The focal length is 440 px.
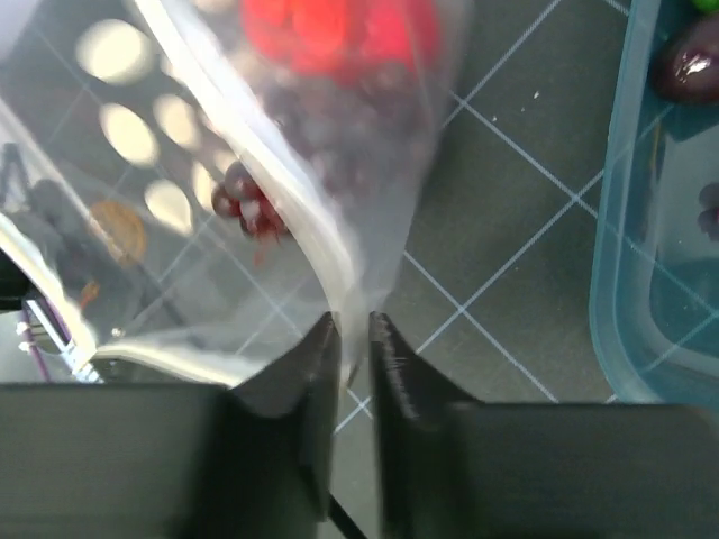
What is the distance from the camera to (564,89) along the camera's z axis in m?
0.296

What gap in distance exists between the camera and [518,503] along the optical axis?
0.030 metres

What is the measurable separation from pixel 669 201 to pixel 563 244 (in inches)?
2.64

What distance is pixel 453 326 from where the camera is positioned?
0.320m

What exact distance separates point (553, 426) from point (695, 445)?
0.034 ft

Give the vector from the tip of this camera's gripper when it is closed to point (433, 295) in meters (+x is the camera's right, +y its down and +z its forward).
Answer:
(0.056, 0.002, 0.176)

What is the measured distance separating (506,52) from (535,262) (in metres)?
0.150

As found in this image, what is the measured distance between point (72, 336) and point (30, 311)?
2.56 inches

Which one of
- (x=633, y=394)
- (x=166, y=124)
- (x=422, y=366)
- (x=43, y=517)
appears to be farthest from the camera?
(x=166, y=124)

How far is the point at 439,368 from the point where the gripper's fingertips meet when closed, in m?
0.192

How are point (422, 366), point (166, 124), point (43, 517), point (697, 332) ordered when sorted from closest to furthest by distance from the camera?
point (43, 517), point (422, 366), point (697, 332), point (166, 124)

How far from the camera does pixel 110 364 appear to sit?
16.75 inches

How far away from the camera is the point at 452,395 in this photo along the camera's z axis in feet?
0.257

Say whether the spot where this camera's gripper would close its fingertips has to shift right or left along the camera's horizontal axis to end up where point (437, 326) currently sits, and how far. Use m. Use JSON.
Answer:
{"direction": "right", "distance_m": 0.059}

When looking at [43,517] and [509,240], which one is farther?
[509,240]

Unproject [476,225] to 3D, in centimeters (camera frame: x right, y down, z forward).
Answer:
(8.3, -3.1, 31.5)

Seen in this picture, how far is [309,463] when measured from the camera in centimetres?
6.9

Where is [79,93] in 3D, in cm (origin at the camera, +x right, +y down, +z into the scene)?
(-27.0, -16.8, 41.6)

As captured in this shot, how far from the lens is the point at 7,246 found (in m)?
0.342

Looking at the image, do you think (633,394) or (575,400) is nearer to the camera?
(633,394)

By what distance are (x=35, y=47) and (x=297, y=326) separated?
357 millimetres

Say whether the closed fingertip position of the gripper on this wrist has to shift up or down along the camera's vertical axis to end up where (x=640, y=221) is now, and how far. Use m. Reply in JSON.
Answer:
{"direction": "up", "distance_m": 0.048}

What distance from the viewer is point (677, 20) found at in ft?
0.896

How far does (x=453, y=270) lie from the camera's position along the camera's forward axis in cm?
32.0

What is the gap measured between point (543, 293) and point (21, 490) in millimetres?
308

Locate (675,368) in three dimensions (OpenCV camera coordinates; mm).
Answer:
(198, 63, 274)
